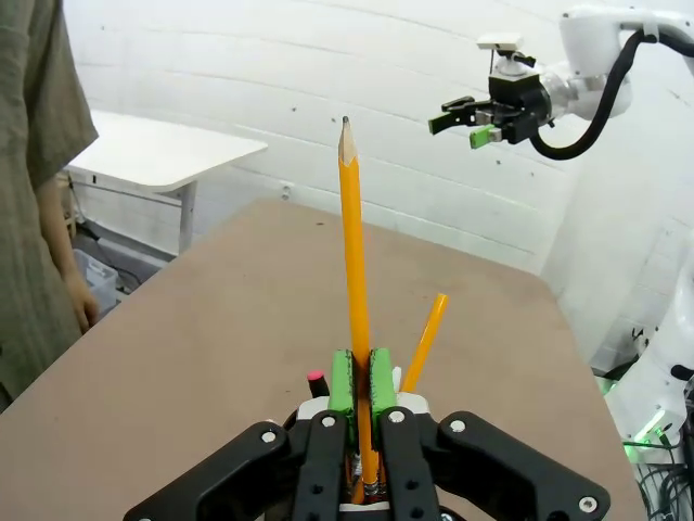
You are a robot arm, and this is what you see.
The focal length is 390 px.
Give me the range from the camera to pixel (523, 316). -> 56.0 centimetres or so.
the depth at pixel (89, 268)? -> Close to 168.4 centimetres.
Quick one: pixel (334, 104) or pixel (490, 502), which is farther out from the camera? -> Pixel (334, 104) is farther.
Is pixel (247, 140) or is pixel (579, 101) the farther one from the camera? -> My answer is pixel (247, 140).
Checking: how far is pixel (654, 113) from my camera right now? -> The camera is 121.9 centimetres from pixel (654, 113).
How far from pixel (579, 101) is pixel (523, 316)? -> Somewhere around 34.3 centimetres.
